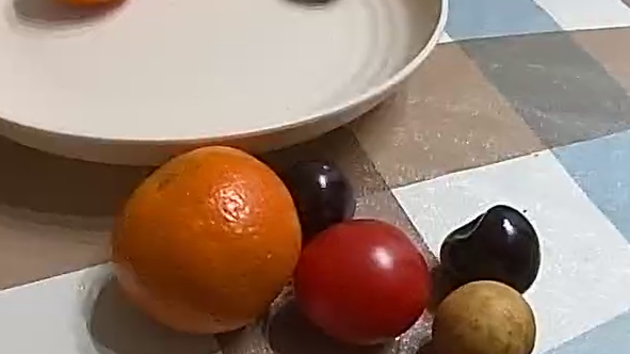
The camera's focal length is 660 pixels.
**Answer right or left: where is the red tomato at (x=365, y=285) relative to the tan round fruit at (x=483, y=328) in the photo?**
Left.

**Which way must the cream plate at (x=216, y=49) move to reach the red tomato at (x=365, y=285), left or right?**
Right.

**The cream plate at (x=216, y=49) won't move. To reach it, does the red tomato at (x=365, y=285) go up or down in the image?**
Up.

**which way does the cream plate at (x=216, y=49) move in the image to get to the tan round fruit at (x=483, y=328), up or down?**
Down.

